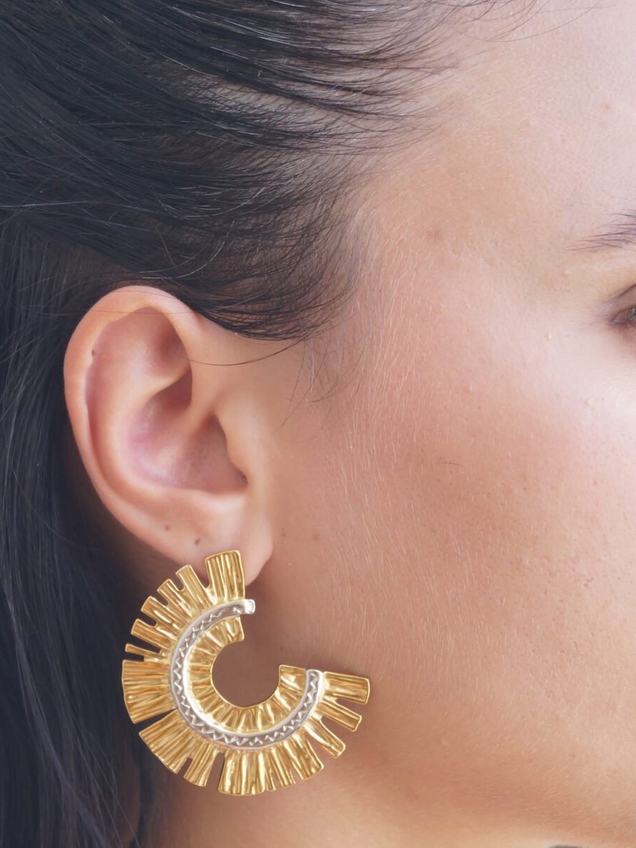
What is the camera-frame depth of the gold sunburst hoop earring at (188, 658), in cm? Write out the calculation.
Edges: (146, 599), (321, 771)
True size parallel to the image plane ≈ 5.0 cm
Apparent size = √((321 − 146)² + (771 − 599)²) = 245 px
Focal length ≈ 2120 px
Depth = focal length × true size / apparent size = 2120 × 5.0 / 245 = 43.3 cm
